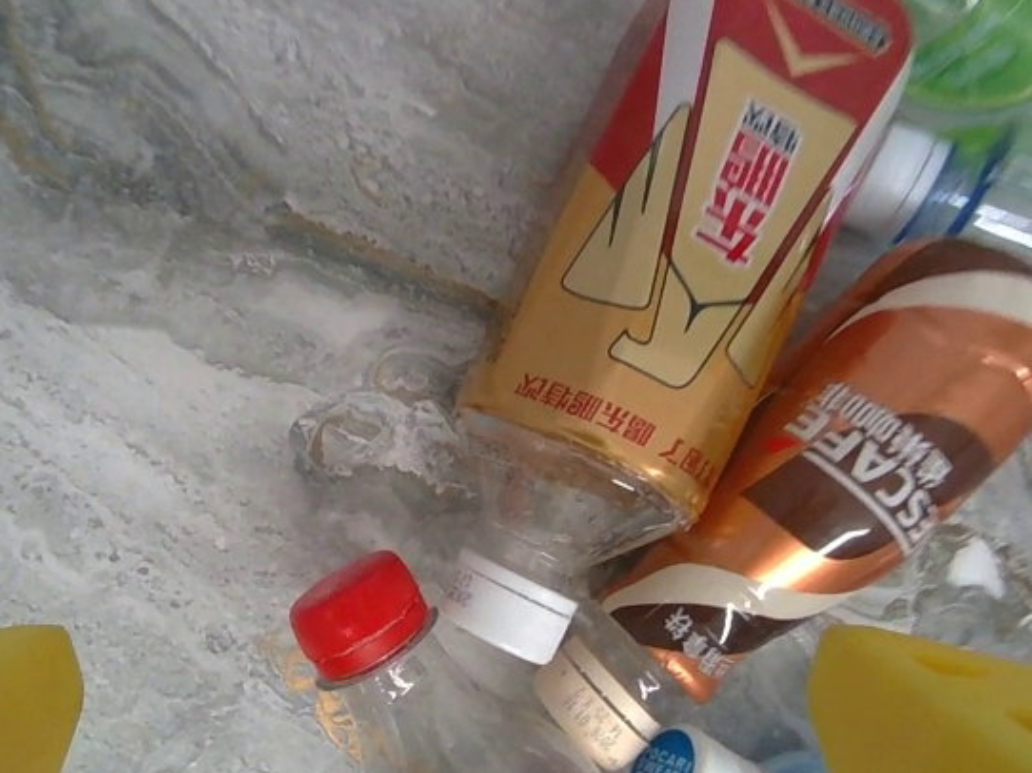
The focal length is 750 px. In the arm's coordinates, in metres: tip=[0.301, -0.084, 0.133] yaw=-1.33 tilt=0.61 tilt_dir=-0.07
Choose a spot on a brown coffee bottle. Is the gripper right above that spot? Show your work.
Brown coffee bottle: pixel (880, 446)
Where the gripper would land: (371, 589)
Error right in the picture ≈ 0.117 m
Error up in the picture ≈ 0.032 m
Picture right, in the arm's axes = (cos(yaw), sin(yaw)) = (cos(-1.33), sin(-1.33)) = (0.238, -0.971)
Picture up, in the arm's axes = (-sin(yaw), cos(yaw)) = (0.971, 0.238)
Move = error right × picture right + error up × picture up = 0.117 × (0.238, -0.971) + 0.032 × (0.971, 0.238) = (0.059, -0.106) m
Goal = tip + move = (0.301, -0.084) + (0.059, -0.106) = (0.360, -0.190) m
Distance to move = √(0.059² + (-0.106)²) = 0.121 m
Lined up (within 0.02 m)? 0.121 ≥ 0.02, so no
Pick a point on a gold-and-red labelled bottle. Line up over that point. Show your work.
Gold-and-red labelled bottle: pixel (699, 237)
Where the gripper would land: (371, 589)
Error right in the picture ≈ 0.067 m
Error up in the picture ≈ 0.076 m
Picture right, in the arm's axes = (cos(yaw), sin(yaw)) = (cos(-1.33), sin(-1.33)) = (0.238, -0.971)
Picture up, in the arm's axes = (-sin(yaw), cos(yaw)) = (0.971, 0.238)
Move = error right × picture right + error up × picture up = 0.067 × (0.238, -0.971) + 0.076 × (0.971, 0.238) = (0.090, -0.047) m
Goal = tip + move = (0.301, -0.084) + (0.090, -0.047) = (0.391, -0.131) m
Distance to move = √(0.090² + (-0.047)²) = 0.102 m
Lined up before moving (within 0.02 m)? 0.102 ≥ 0.02, so no
